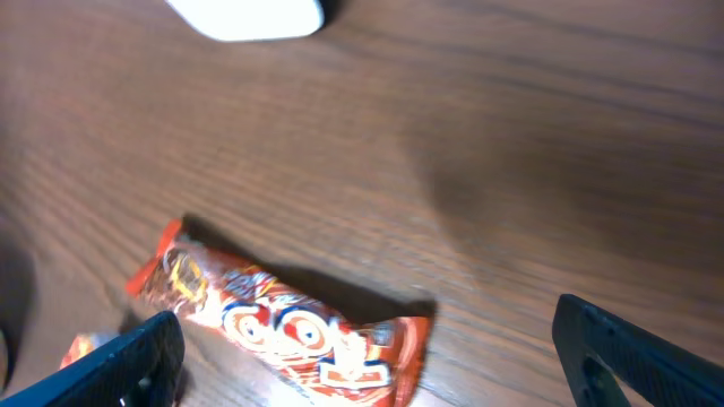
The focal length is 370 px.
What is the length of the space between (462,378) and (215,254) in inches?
5.84

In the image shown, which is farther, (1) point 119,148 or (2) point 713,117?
(1) point 119,148

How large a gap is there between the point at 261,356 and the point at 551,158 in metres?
0.167

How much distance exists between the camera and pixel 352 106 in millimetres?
205

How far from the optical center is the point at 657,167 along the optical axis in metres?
0.153

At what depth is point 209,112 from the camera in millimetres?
240

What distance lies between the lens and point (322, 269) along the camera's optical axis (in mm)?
198

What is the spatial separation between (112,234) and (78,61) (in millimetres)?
153

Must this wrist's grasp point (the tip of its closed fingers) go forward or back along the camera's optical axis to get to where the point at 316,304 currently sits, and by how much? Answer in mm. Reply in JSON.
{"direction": "forward", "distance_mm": 87}

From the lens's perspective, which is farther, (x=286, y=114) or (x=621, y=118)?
(x=286, y=114)

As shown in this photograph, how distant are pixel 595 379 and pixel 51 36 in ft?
1.424

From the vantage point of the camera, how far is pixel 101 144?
0.274m

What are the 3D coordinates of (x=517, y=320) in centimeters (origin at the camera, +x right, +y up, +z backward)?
(7.1, -5.3, -16.3)

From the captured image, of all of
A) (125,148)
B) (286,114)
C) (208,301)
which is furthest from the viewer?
(125,148)

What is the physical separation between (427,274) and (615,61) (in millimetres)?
129

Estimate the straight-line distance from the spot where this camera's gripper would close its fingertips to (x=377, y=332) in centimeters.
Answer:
7.7

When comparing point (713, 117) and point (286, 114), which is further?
point (286, 114)

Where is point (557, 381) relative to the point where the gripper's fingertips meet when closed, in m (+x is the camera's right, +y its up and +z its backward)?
(0.047, -0.007, 0.010)

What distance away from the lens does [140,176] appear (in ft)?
0.836

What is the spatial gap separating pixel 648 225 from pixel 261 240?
188 millimetres

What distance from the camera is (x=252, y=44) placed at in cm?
23.4

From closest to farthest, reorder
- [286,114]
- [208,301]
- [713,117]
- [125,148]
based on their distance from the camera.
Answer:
[713,117] → [208,301] → [286,114] → [125,148]

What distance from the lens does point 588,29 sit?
168 millimetres

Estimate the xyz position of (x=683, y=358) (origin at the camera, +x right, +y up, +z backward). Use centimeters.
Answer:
(5.4, -2.6, -6.0)

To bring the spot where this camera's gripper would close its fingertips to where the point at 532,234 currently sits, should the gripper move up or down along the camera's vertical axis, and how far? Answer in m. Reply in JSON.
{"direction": "up", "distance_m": 0.020}

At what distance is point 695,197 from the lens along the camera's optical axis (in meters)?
0.147

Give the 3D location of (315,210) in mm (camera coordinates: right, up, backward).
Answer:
(-24, -5, -205)
